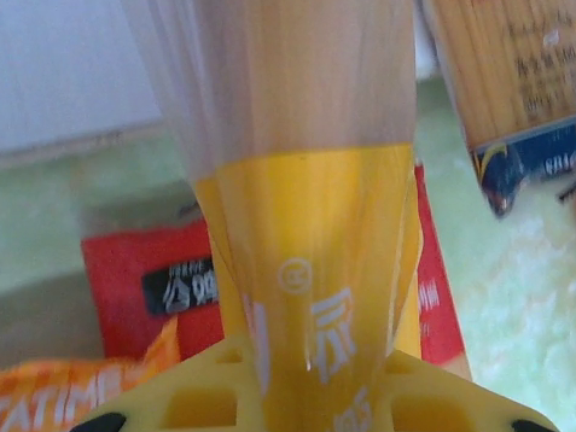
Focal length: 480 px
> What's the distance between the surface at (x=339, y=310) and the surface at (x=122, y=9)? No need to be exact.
17 cm
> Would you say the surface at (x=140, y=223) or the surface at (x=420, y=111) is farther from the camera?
The surface at (x=420, y=111)
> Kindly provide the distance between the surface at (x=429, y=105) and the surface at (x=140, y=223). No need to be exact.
18 cm
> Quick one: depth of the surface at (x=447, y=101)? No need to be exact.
29 cm
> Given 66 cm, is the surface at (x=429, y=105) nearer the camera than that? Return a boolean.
True
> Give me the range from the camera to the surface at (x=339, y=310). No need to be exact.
6 cm
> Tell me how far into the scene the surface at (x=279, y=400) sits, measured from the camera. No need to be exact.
6 cm
